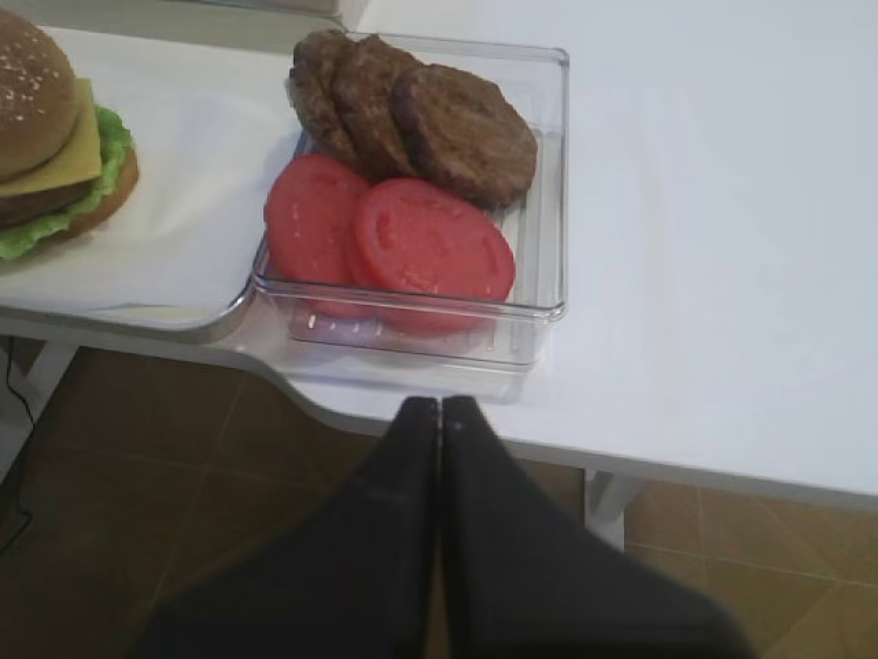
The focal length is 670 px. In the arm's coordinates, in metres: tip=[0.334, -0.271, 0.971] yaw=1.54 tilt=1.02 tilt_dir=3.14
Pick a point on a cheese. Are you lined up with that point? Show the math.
Cheese: pixel (77, 161)
Where the gripper would land if lowered vertically: (453, 657)
Error right in the image ≈ -0.182 m
Error up in the image ≈ 0.210 m
Image right, in the arm's axes = (cos(yaw), sin(yaw)) = (cos(1.54), sin(1.54)) = (0.031, 1.000)
Image up, in the arm's axes = (-sin(yaw), cos(yaw)) = (-1.000, 0.031)
Move = error right · image right + error up · image up = -0.182 · (0.031, 1.000) + 0.210 · (-1.000, 0.031) = (-0.216, -0.175) m
New position = tip + move = (0.334, -0.271) + (-0.216, -0.175) = (0.118, -0.446) m
Distance to move = √((-0.216)² + (-0.175)²) = 0.278 m
Lined up (within 0.02 m)? 0.278 ≥ 0.02, so no
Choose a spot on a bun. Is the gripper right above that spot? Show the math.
Bun: pixel (37, 83)
Where the gripper would land if lowered vertically: (453, 657)
Error right in the image ≈ -0.193 m
Error up in the image ≈ 0.229 m
Image right, in the arm's axes = (cos(yaw), sin(yaw)) = (cos(1.54), sin(1.54)) = (0.031, 1.000)
Image up, in the arm's axes = (-sin(yaw), cos(yaw)) = (-1.000, 0.031)
Move = error right · image right + error up · image up = -0.193 · (0.031, 1.000) + 0.229 · (-1.000, 0.031) = (-0.235, -0.186) m
New position = tip + move = (0.334, -0.271) + (-0.235, -0.186) = (0.099, -0.457) m
Distance to move = √((-0.235)² + (-0.186)²) = 0.300 m
Lined up (within 0.02 m)? 0.300 ≥ 0.02, so no
